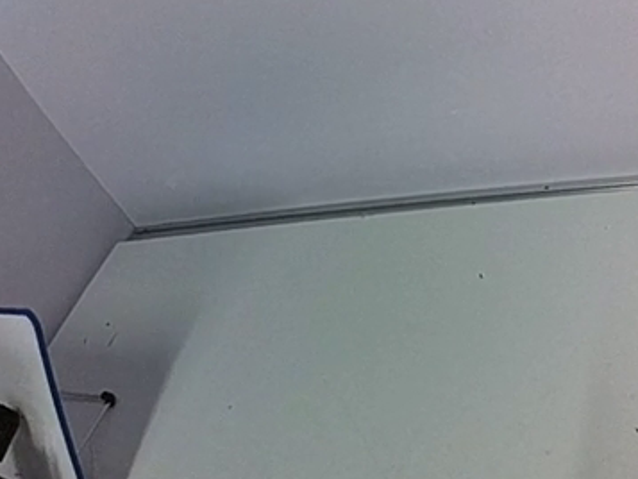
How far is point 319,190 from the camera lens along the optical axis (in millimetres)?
768

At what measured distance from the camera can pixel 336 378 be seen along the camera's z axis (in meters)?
0.546

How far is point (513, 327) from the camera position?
0.490 meters

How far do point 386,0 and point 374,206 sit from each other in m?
0.266

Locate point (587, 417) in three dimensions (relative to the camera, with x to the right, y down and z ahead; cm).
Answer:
(19.0, 12.8, 39.8)

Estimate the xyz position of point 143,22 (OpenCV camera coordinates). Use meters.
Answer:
(-0.208, -0.251, 0.672)

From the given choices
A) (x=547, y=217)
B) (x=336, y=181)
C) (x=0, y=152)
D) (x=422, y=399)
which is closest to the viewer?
(x=422, y=399)

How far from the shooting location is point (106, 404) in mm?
684

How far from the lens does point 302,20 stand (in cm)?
58.9

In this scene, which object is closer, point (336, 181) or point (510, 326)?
point (510, 326)

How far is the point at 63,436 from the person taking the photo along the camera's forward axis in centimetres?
51.4

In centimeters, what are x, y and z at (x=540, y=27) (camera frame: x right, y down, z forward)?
(18.9, -18.6, 49.0)

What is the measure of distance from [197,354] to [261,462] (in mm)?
184

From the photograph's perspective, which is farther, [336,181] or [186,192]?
[186,192]

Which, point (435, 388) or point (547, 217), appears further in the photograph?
point (547, 217)

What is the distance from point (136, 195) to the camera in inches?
37.32

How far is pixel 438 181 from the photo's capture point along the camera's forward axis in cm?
67.7

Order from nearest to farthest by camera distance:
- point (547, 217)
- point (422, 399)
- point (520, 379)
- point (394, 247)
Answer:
point (520, 379) < point (422, 399) < point (547, 217) < point (394, 247)

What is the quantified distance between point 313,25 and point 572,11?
25.2 centimetres

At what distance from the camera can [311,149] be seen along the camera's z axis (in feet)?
2.360

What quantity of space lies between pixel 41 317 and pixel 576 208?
0.752 m

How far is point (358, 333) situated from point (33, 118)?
2.056ft

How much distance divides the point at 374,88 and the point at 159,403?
0.404m
